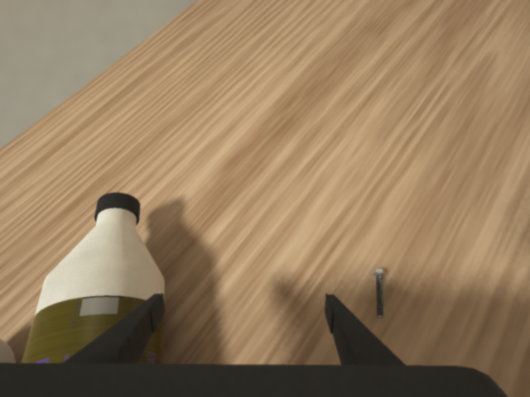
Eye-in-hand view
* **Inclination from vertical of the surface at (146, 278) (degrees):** 16
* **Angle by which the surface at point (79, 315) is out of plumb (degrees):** 69
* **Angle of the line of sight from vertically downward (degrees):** 38
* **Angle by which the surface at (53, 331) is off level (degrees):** 1
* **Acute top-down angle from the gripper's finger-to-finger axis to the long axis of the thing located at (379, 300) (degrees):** 80
